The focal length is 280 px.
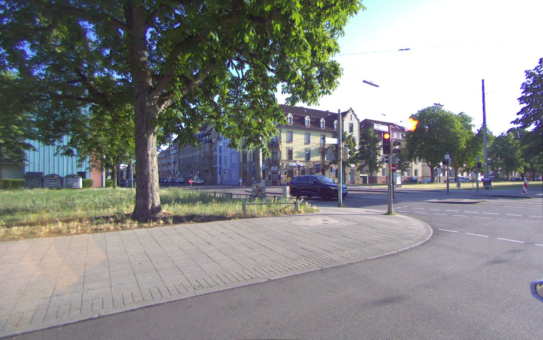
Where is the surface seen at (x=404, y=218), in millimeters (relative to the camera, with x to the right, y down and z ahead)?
(4315, 1484, 9192)

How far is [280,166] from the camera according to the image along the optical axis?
183ft

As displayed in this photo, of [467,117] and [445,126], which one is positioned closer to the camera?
[445,126]

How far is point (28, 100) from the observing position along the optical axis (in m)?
9.37

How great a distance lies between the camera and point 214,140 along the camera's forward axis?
256 feet

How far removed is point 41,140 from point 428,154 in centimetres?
6105

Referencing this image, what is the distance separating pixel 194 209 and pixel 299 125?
50.9m

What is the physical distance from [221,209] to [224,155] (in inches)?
2511

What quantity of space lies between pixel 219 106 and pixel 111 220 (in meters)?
6.97

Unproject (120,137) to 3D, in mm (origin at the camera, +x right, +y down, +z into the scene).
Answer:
(-6843, -1480, 12444)

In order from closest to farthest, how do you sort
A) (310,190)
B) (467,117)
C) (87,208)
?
(87,208) < (310,190) < (467,117)

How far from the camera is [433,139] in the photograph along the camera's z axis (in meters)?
57.5

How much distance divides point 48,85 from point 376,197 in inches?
690

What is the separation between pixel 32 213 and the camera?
831 centimetres

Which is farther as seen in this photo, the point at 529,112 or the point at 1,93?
the point at 529,112

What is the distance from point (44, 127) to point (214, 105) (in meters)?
6.29

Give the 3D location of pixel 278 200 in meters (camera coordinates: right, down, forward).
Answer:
(0.20, 1.14, 11.57)

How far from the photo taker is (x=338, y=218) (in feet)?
27.9

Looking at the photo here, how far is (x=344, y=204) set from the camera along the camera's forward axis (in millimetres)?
14343

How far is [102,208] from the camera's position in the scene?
30.4 feet

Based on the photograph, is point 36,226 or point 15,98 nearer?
point 36,226

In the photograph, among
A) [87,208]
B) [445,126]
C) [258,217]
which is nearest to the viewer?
[258,217]

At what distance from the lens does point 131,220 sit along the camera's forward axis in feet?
23.5
